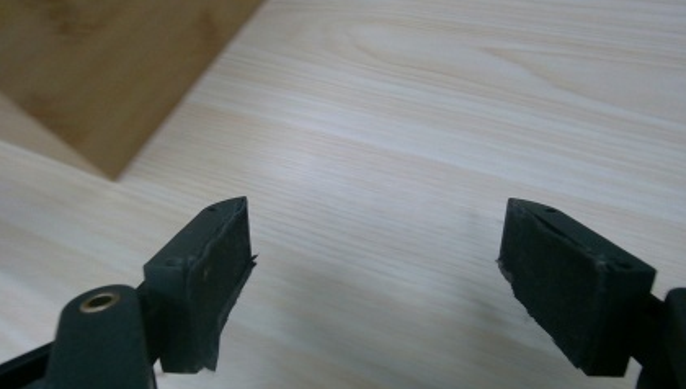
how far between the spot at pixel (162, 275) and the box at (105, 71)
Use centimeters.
11.2 cm

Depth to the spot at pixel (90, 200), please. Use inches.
5.8 in

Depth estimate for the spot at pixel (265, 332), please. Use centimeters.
11.3 cm

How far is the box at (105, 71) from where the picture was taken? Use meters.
0.134 m

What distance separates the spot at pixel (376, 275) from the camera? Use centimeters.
11.9 cm

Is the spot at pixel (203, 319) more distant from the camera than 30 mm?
yep

